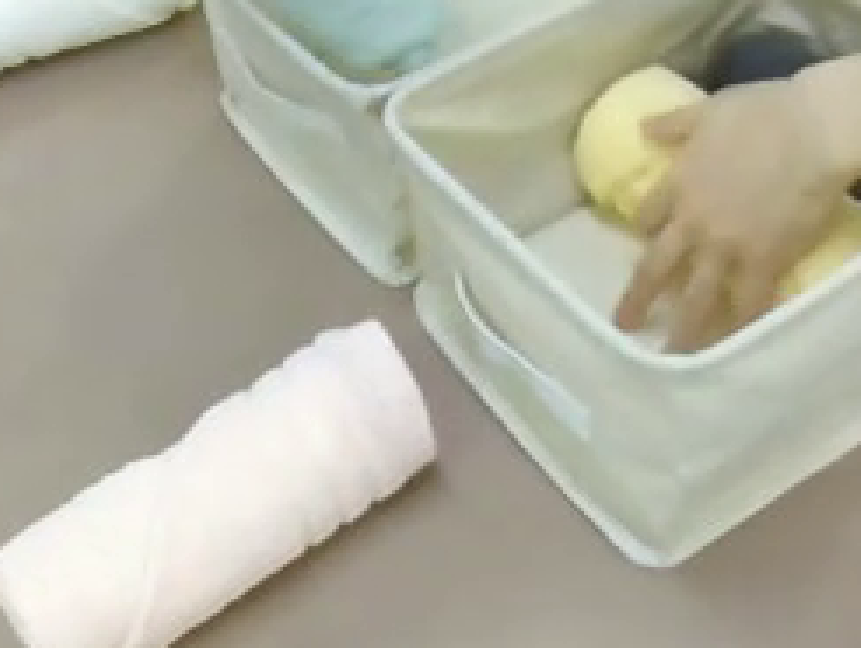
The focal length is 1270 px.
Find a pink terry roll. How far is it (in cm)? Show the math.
Pixel: (124, 569)
Endpoints: (21, 638), (411, 378)
Apparent size = √((411 - 21)² + (638 - 378)²) = 469 px
Actual size ≈ 21.4 cm
Depth = focal length · actual size / apparent size = 1270 · 21.4 / 469 = 57.9 cm
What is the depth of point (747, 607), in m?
0.563
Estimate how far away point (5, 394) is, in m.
0.721
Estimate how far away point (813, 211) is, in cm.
49.3
